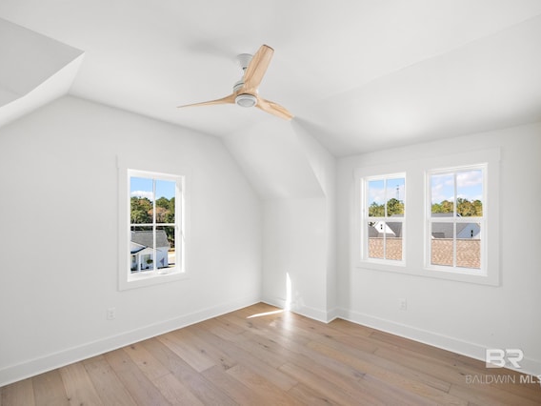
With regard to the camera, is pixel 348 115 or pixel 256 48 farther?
pixel 348 115

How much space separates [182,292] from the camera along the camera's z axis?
3479mm

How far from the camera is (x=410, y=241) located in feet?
10.5

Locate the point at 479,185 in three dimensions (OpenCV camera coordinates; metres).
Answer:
(2.22, -0.19, 2.86)

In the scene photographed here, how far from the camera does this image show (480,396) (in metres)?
2.14

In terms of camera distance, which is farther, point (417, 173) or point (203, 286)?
point (203, 286)

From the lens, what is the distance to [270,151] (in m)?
3.62

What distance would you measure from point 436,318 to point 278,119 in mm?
2874

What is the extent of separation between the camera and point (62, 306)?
8.35 ft

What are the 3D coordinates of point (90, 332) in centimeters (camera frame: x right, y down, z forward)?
(-184, 131, 270)

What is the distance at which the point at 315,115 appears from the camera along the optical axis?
10.0ft

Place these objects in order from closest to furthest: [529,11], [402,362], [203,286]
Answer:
1. [529,11]
2. [402,362]
3. [203,286]

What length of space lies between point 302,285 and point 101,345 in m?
2.53

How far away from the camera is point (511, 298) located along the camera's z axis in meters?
2.56

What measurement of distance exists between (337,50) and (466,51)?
0.91 m

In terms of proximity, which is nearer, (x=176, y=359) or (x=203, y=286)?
(x=176, y=359)

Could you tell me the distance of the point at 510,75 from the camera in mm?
2068

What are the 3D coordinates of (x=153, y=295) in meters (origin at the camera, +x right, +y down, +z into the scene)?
(-1.41, 1.12, 3.21)

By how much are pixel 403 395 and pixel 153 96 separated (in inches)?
137

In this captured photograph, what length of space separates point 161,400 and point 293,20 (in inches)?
114

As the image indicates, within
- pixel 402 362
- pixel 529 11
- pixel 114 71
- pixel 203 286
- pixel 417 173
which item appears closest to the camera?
pixel 529 11

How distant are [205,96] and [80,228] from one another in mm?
1830

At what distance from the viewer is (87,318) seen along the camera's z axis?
2690 millimetres
